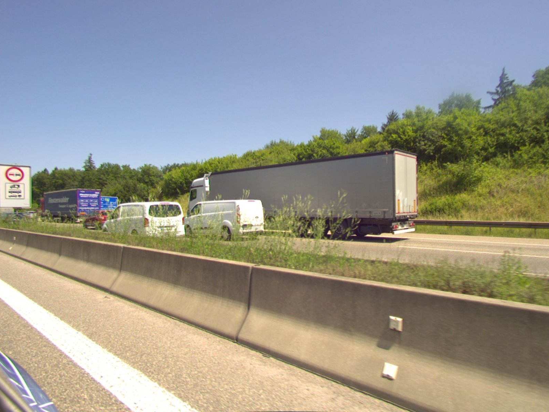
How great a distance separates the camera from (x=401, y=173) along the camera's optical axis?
47.0ft

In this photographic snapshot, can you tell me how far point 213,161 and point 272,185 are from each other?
3046cm

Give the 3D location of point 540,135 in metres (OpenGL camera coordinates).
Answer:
(18.76, 4.82, -23.29)

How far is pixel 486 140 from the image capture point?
25.7m

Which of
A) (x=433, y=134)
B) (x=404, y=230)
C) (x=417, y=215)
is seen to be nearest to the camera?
(x=417, y=215)

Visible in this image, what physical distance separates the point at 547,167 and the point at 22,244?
28.6 metres

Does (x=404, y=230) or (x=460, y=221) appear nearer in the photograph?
(x=404, y=230)

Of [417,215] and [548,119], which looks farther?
[548,119]

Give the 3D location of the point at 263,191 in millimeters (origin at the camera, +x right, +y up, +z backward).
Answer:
(-596, 856, -20135)

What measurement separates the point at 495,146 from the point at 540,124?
3.09 m

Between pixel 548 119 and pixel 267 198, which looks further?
pixel 548 119

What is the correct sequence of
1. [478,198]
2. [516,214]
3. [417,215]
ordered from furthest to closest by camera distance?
[478,198] → [516,214] → [417,215]

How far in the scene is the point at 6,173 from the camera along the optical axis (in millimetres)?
16603

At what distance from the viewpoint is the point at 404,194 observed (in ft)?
46.8

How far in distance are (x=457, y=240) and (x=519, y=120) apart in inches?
621

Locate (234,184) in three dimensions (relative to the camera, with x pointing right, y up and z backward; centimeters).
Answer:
(-248, 133, -2199)

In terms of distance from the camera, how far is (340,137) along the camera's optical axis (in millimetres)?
38744

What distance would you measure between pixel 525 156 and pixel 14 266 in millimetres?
28692

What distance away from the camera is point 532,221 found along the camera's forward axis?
61.0 feet

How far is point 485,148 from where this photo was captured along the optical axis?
25.6m

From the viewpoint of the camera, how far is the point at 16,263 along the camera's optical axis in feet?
34.3

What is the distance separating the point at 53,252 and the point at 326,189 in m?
11.7

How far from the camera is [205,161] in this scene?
4892 centimetres
